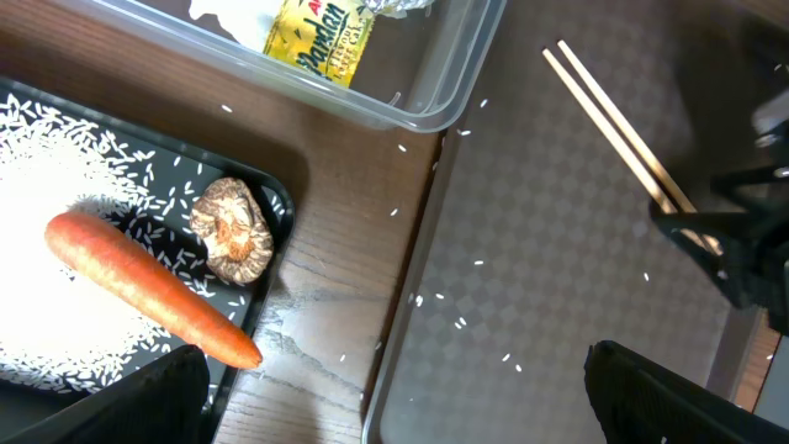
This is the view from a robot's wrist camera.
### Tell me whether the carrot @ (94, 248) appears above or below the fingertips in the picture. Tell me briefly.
In the picture, the carrot @ (94, 248) is above the fingertips.

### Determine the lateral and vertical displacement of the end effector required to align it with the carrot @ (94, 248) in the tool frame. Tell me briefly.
The gripper should go 15.8cm to the left and 3.1cm down.

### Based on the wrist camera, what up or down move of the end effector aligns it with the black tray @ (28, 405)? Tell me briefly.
Go 13.0cm down.

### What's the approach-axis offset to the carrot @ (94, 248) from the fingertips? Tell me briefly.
Roughly 10.9cm.

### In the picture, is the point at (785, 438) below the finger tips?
Yes.

